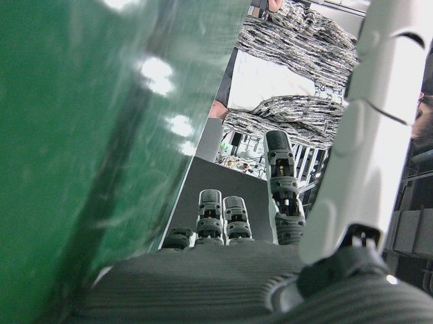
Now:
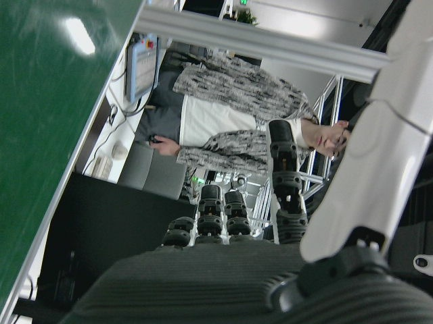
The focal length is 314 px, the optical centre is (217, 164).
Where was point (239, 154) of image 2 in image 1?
[291, 122]
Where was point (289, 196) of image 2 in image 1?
moved
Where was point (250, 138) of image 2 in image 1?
[307, 104]
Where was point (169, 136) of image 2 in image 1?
[218, 97]
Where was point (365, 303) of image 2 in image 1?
on the gripper
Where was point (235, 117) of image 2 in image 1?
[292, 79]
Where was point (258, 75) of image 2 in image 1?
[326, 33]
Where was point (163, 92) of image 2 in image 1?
hidden
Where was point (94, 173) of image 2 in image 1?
hidden
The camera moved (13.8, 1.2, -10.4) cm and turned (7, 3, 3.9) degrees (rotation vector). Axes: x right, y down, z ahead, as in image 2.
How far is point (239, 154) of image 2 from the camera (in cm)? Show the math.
Same point in image 1: (291, 122)
Lens distortion: small
With the camera's turn undone = (291, 122) rotated by (-7, -3, -3.9) degrees = (272, 157)
Shift in x = 272 − 239 = 33 px
Pixels from centre = 272 − 217 = 55 px
Depth = (focal length × move right − pixels from centre × move ahead) / shift = (314 × 13.8 − 55 × (-10.4)) / 33 = (4333.2 − (-572)) / 33 = 4905.2 / 33 = 148.6 cm
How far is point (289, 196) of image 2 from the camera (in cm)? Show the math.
Same point in image 1: it moved, so can't triangulate
Depth ≈ 19.4 cm
